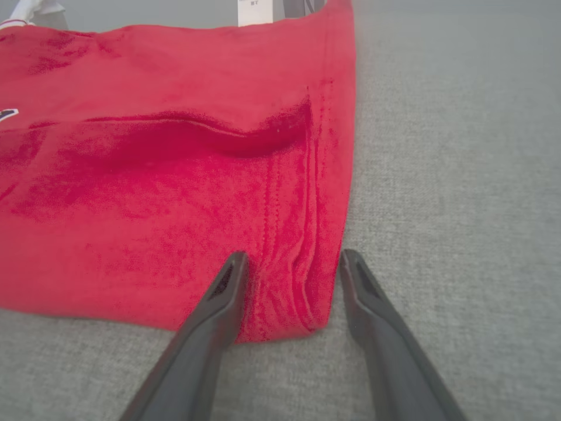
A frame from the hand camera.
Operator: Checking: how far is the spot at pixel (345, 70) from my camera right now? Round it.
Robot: 16 centimetres
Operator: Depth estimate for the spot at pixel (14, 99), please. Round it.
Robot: 20 centimetres
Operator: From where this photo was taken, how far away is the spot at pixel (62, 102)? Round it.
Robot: 19 centimetres
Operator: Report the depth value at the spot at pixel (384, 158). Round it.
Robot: 12 centimetres
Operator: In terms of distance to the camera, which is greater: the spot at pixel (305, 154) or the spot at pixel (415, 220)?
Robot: the spot at pixel (305, 154)
